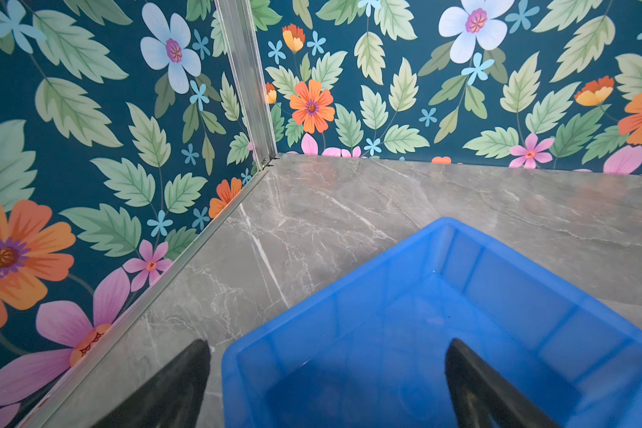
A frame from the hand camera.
horizontal and vertical gripper correction for the blue bin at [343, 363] (cm): 1.0 to the right and 8.7 down
TCP advance needed to reach the blue bin (cm): 5.3
